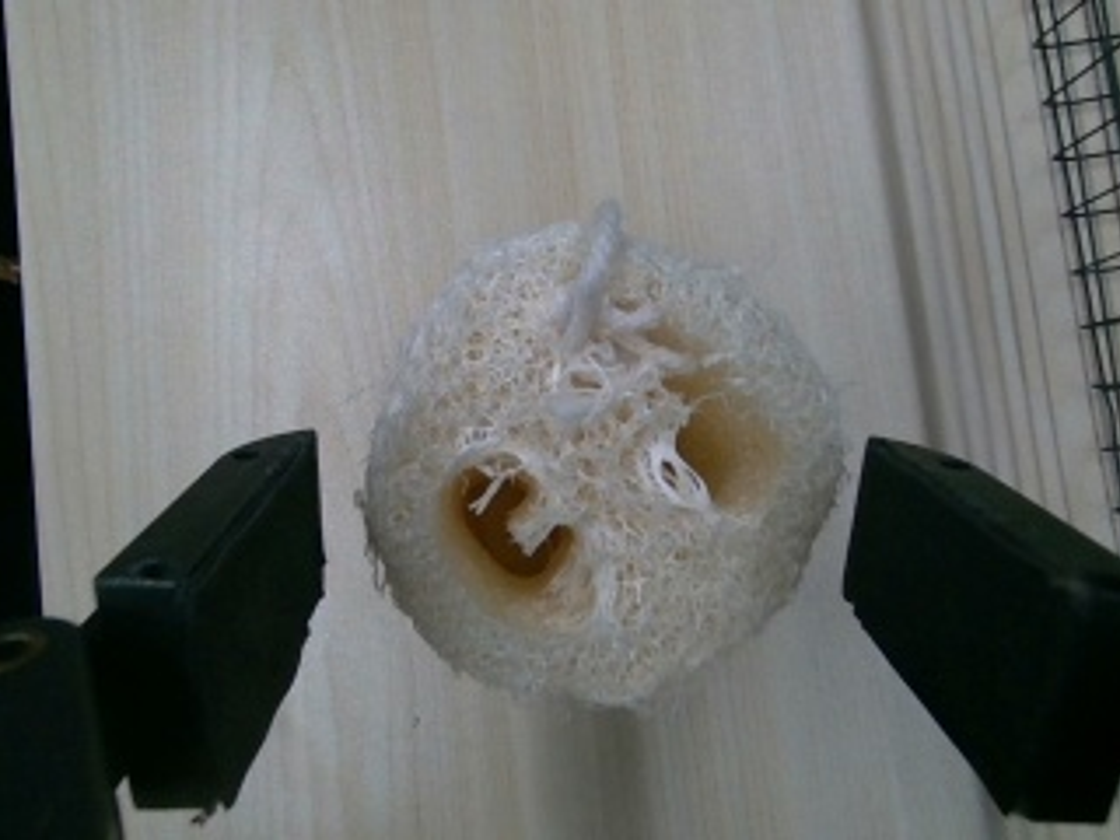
- Measured side to side, is the pale loofah sponge at (607,463) larger than 1 in? Return JSON.
- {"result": true}
